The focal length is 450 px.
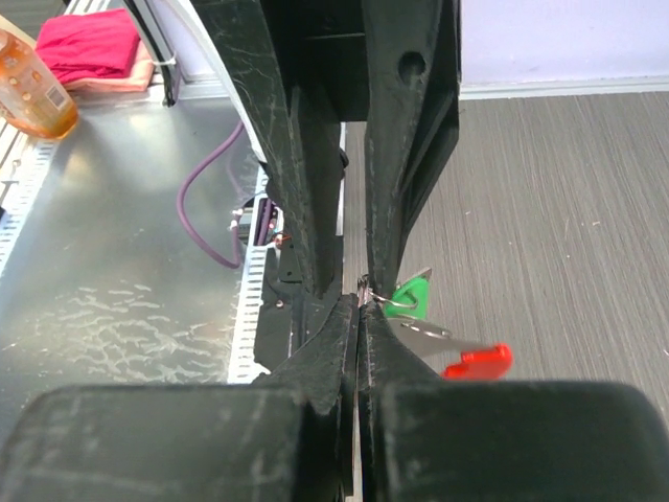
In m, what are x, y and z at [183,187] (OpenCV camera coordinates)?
(-0.220, -0.093, 0.683)

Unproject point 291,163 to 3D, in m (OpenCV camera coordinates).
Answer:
(-0.014, -0.028, 0.149)

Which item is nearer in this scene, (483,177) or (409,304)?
(409,304)

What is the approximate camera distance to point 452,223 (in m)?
0.596

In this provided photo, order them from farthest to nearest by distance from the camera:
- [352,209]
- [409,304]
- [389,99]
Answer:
[352,209]
[409,304]
[389,99]

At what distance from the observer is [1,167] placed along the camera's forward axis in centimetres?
74.0

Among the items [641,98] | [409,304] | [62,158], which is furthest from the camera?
[62,158]

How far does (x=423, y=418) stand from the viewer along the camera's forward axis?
0.033 m

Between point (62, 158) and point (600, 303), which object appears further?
point (62, 158)

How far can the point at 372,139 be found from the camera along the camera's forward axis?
0.139 m

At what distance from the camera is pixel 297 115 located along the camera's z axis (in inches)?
5.66

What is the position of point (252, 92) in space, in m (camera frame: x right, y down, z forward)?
(-0.025, -0.049, 0.142)

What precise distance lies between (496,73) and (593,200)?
0.309m

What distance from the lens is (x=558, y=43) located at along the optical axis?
0.712 m

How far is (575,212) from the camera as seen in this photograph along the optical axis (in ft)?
1.906

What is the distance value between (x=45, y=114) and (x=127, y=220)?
227mm

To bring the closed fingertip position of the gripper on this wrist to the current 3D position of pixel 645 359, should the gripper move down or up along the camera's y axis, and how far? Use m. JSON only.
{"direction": "down", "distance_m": 0.101}

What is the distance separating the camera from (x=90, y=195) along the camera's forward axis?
697 millimetres

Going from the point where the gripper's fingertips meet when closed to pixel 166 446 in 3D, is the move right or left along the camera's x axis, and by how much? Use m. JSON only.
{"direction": "left", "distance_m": 0.020}

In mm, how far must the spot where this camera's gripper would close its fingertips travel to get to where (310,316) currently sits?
409

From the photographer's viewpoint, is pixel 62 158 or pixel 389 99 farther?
pixel 62 158

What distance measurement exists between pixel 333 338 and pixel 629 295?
0.540 metres

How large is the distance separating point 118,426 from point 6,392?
0.650m

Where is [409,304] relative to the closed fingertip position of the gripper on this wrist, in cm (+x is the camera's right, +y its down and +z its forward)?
(1.8, -0.1, 0.7)

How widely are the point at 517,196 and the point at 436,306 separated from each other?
8.04 inches

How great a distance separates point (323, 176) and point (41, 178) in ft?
2.347

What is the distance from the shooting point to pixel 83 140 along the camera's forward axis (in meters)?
0.760
